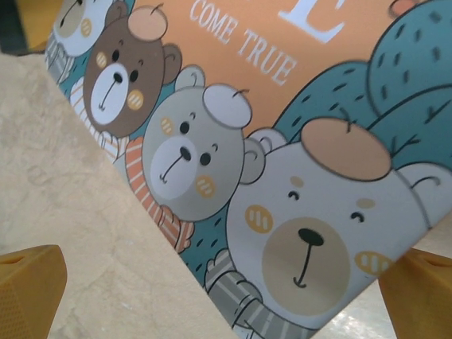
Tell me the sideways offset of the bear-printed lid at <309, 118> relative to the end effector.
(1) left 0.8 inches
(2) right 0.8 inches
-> 2
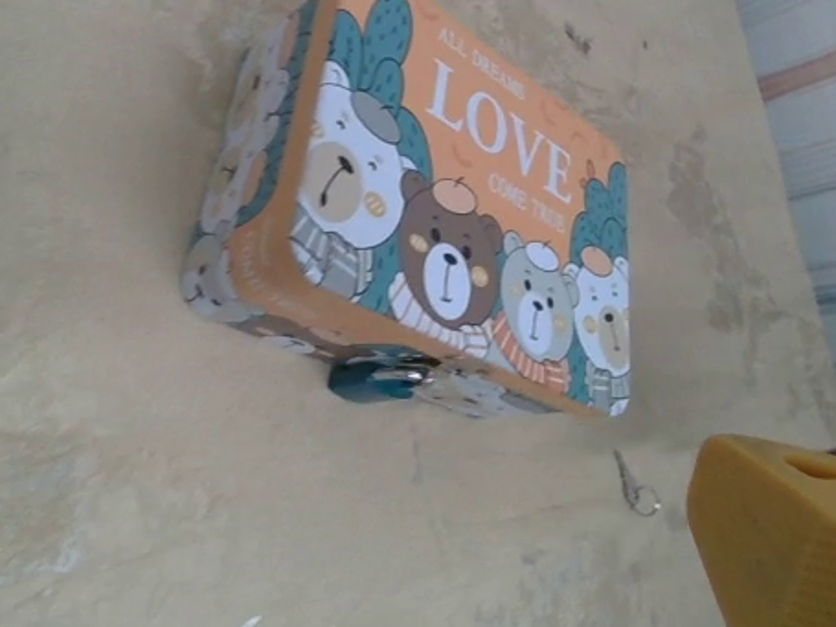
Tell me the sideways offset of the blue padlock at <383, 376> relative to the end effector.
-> right 0.7 inches
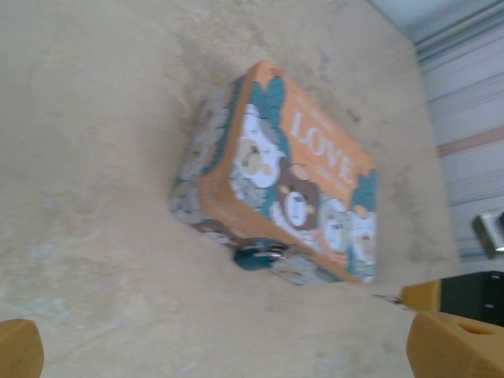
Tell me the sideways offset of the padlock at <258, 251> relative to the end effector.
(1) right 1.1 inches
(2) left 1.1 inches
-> 1
